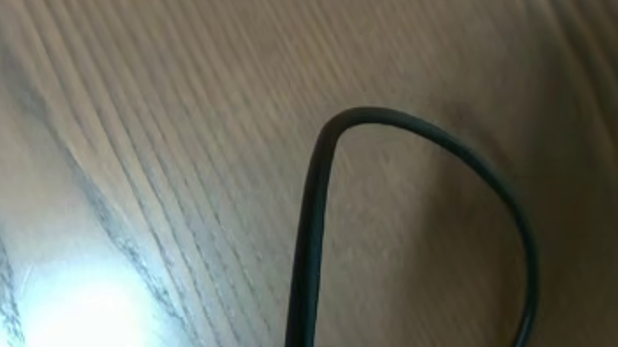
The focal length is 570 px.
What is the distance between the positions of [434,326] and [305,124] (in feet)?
0.314

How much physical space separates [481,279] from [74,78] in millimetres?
183

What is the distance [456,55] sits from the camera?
0.768ft

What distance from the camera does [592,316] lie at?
230 mm

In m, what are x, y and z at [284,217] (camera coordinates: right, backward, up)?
(-0.010, -0.228, -0.018)

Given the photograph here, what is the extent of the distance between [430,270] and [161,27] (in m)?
0.146

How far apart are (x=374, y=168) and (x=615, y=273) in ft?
0.348

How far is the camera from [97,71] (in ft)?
0.754

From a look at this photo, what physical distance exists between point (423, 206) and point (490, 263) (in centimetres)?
3.5

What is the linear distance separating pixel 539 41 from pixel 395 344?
136 mm

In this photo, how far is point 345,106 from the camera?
0.232m

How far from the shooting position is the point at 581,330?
23.0cm

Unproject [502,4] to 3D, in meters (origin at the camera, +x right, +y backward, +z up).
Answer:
(0.079, -0.236, 0.069)

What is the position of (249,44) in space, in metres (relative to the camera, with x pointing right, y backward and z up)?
(-0.024, -0.232, 0.052)

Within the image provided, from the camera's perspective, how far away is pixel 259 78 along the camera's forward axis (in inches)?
9.11

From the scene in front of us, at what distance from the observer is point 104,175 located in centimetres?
22.7

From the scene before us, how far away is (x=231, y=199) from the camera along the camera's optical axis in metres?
0.228

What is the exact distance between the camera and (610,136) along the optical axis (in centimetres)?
23.4
